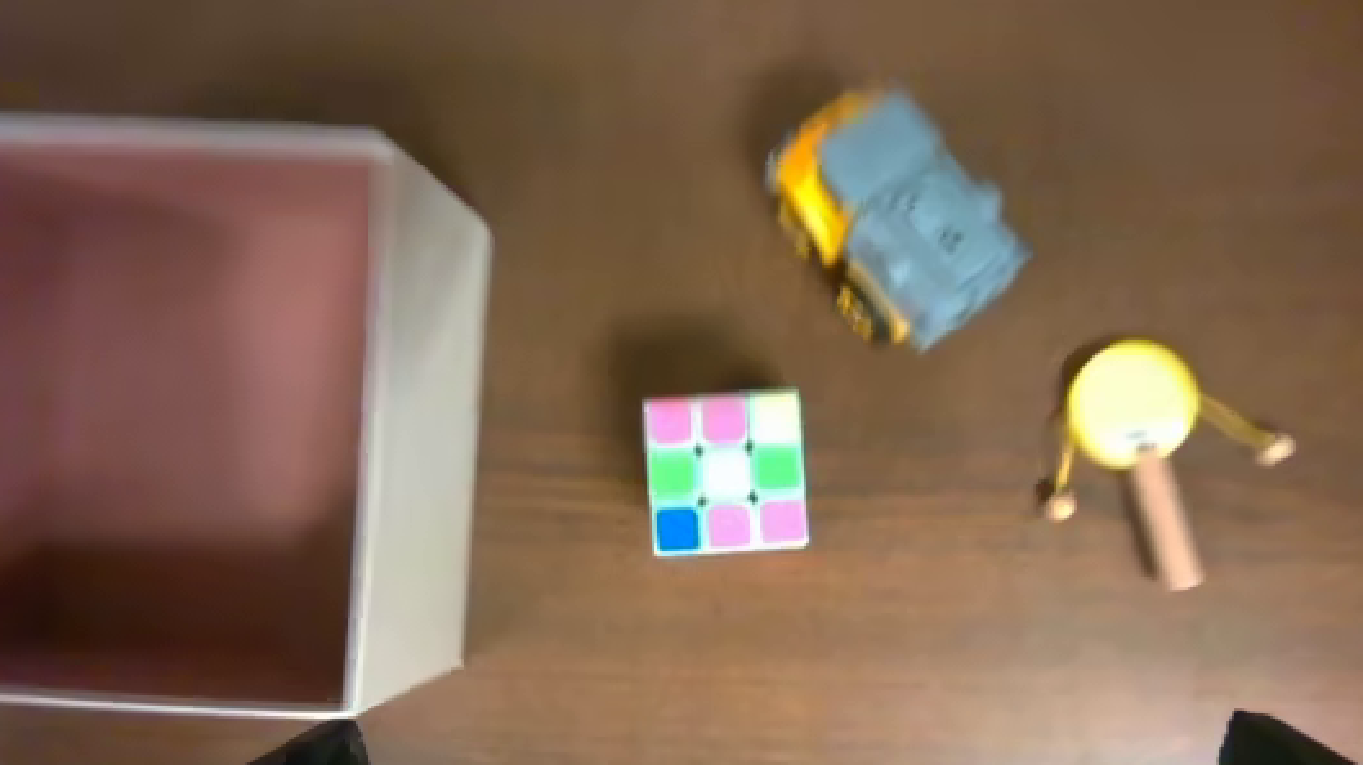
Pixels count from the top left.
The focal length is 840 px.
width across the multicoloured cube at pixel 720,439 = 5.6 centimeters
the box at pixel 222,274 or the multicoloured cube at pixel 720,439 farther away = the box
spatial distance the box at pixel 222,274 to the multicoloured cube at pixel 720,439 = 24.5 centimeters
